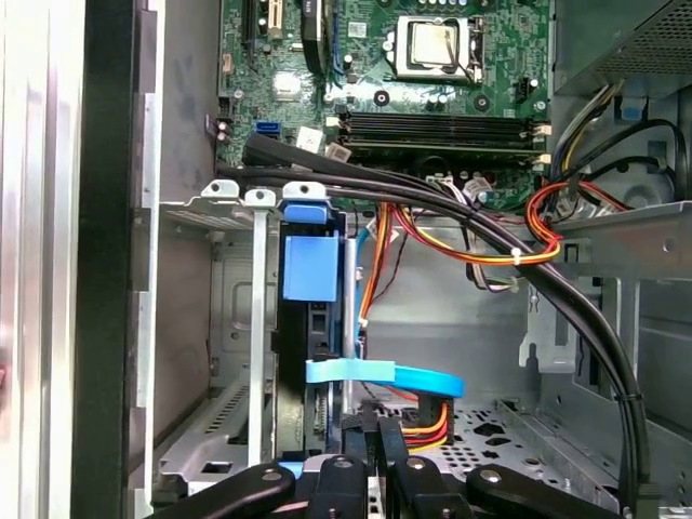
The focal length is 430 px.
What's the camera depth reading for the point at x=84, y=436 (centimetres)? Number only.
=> 15.5
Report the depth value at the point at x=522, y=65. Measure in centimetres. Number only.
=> 31.8
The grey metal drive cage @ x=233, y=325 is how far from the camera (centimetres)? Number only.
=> 32.5
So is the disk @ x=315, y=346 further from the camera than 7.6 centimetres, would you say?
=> Yep.
